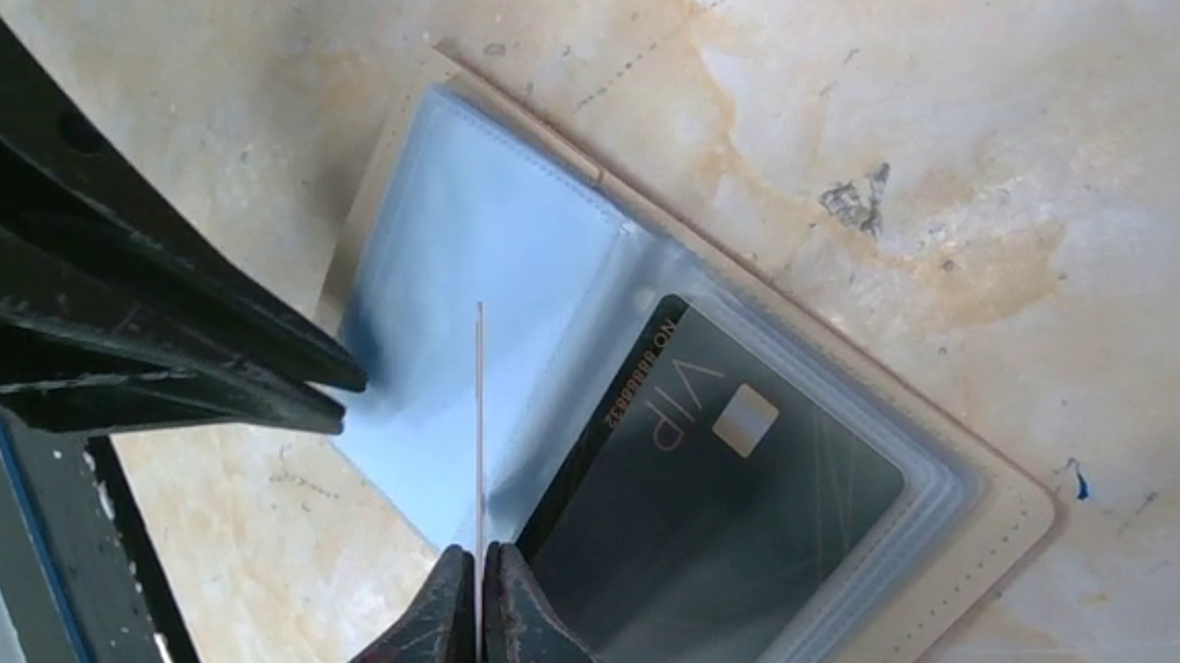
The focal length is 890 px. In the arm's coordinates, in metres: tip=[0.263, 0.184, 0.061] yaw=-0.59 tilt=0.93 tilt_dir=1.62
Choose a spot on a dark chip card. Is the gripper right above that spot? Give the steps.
Dark chip card: pixel (715, 499)
Going straight down, the gripper lands at: (605, 516)
Gap right in the picture ≈ 0.023 m
Gap up in the picture ≈ 0.007 m
Picture right, in the arm's axes = (cos(yaw), sin(yaw)) = (cos(-0.59), sin(-0.59)) = (0.831, -0.556)
Picture up, in the arm's axes = (-sin(yaw), cos(yaw)) = (0.556, 0.831)
Move = gap right × picture right + gap up × picture up = 0.023 × (0.831, -0.556) + 0.007 × (0.556, 0.831) = (0.023, -0.007) m
New position = tip + move = (0.263, 0.184) + (0.023, -0.007) = (0.286, 0.177) m
Distance to move = √(0.023² + (-0.007)²) = 0.024 m
Lined up (within 0.02 m)? 0.024 ≥ 0.02, so no
